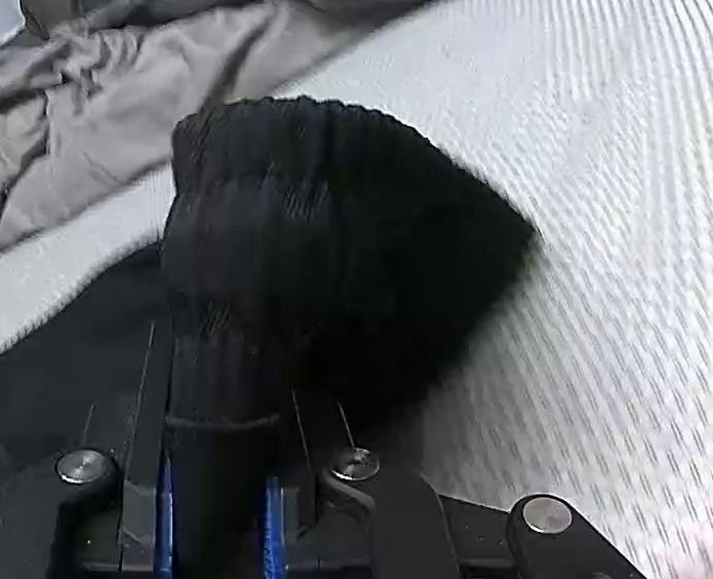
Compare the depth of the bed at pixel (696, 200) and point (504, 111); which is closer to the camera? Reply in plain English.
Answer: Of the bed at pixel (696, 200) and point (504, 111), the lower depth value goes to the bed at pixel (696, 200).
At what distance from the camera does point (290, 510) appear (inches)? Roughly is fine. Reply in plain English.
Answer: In camera coordinates, point (290, 510) has a depth of 3 inches.
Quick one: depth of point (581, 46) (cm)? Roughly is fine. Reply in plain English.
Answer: The depth of point (581, 46) is 35 centimeters.
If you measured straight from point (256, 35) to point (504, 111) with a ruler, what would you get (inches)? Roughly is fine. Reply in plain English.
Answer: The Euclidean distance from point (256, 35) to point (504, 111) measures 13 inches.
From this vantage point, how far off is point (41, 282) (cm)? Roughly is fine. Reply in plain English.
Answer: Point (41, 282) is at a depth of 66 centimeters.
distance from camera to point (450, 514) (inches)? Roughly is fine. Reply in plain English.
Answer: Point (450, 514) sits 3 inches from the camera.
